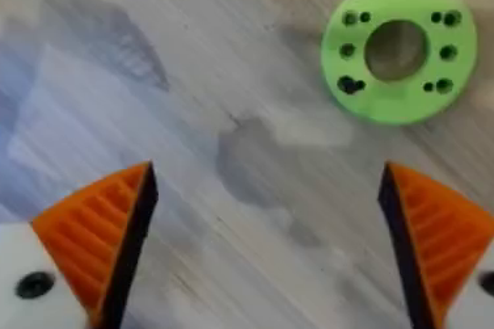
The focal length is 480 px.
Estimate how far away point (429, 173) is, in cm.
31.5
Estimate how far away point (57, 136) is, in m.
0.363
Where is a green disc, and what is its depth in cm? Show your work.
Position in the image: (400, 100)
Edges: (321, 49), (476, 49)
Apparent size = 476 - 321 = 155 px
Actual size ≈ 8.8 cm
Distance = focal length × actual size / apparent size = 480 × 8.8 / 155 = 27.3 cm
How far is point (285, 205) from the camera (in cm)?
34.1
